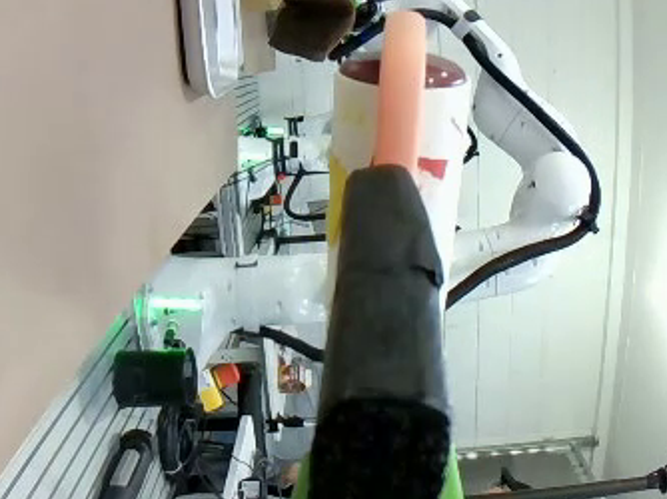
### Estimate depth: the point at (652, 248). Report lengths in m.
3.94 m

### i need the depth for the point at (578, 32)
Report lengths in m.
4.19 m

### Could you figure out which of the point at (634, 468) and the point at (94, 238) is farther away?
the point at (634, 468)

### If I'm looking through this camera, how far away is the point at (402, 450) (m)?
0.10 m

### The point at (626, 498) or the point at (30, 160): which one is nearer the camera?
the point at (30, 160)

